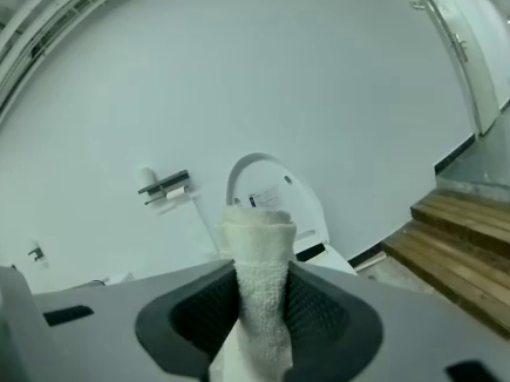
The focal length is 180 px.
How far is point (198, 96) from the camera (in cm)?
91.7
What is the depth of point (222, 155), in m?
0.96
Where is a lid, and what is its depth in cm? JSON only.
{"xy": [260, 182], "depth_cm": 83.8}
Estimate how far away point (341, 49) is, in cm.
93.9
